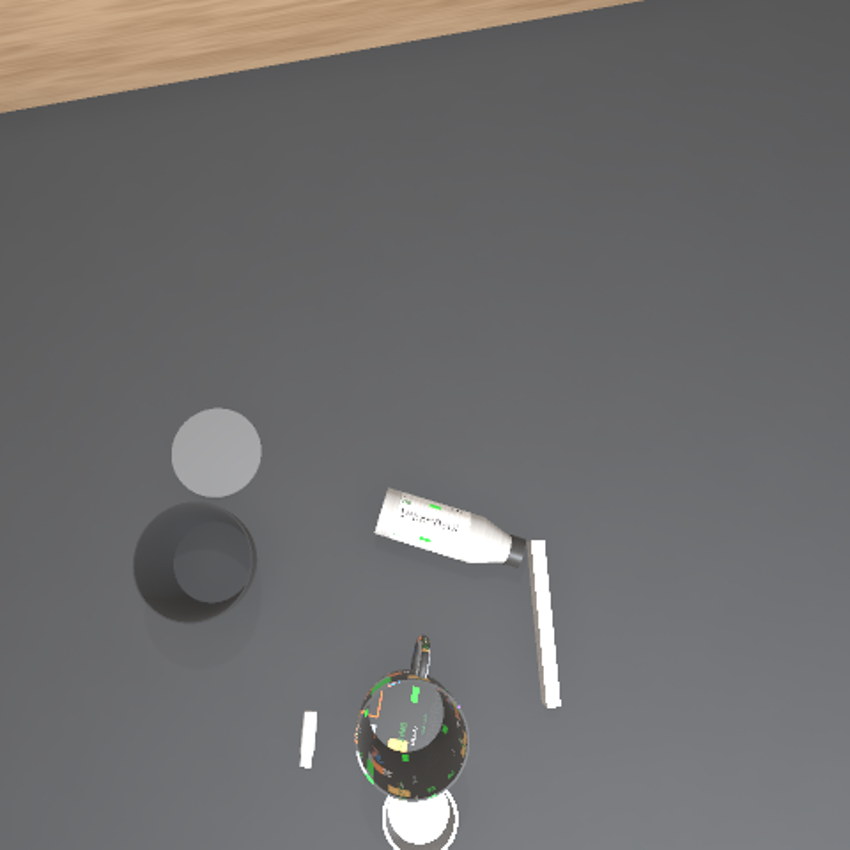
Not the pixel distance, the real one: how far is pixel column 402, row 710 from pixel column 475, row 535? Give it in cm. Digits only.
18.1

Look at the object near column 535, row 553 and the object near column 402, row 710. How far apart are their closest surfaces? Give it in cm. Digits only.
8.9

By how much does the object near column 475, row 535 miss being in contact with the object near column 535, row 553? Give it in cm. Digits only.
0.7

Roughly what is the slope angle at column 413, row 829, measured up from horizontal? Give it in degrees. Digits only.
0

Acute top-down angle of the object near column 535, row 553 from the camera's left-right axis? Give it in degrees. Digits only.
86

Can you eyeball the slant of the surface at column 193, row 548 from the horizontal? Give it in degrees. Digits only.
0

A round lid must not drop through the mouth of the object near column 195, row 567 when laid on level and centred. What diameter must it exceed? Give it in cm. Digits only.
10.3

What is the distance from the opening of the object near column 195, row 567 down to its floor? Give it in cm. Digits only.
7.8

